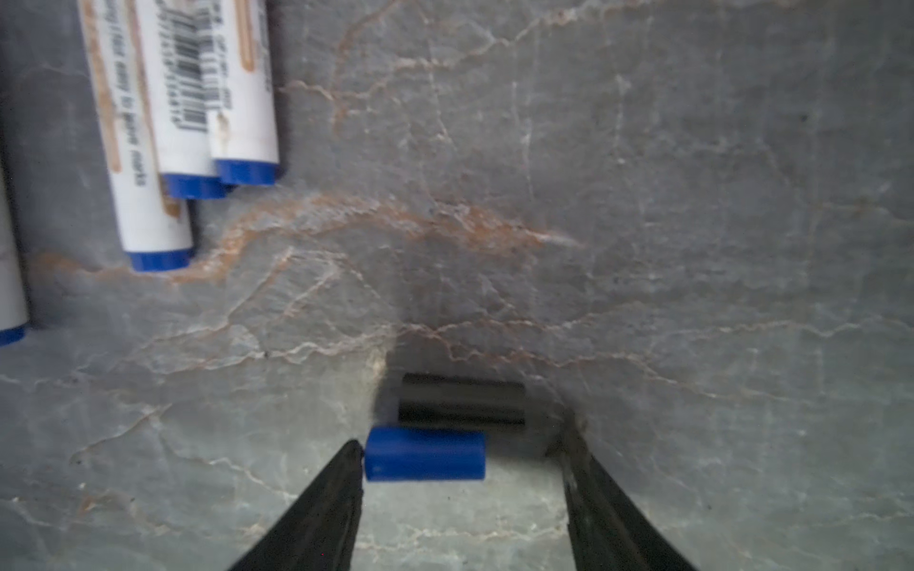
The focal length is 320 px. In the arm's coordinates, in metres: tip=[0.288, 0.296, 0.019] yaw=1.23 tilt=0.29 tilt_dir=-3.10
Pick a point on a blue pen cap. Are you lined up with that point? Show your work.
Blue pen cap: at (195, 187)
Spot straight below the gripper: (459, 457)
Offset right in the picture: about -0.066 m
Offset up in the picture: about 0.073 m
Picture right, in the arm's axes = (cos(yaw), sin(yaw)) = (cos(1.23), sin(1.23)) = (0.334, 0.942)
Picture up, in the arm's axes = (-sin(yaw), cos(yaw)) = (-0.942, 0.334)
Move = offset right * picture right + offset up * picture up = -0.066 * (0.334, 0.942) + 0.073 * (-0.942, 0.334) = (-0.091, -0.038) m
New position = tip + move = (0.288, 0.296) + (-0.091, -0.038) = (0.197, 0.258) m
Distance to move = sqrt((-0.091)^2 + (-0.038)^2) = 0.099 m
Lined up (within 0.02 m)? 0.099 >= 0.02, so no
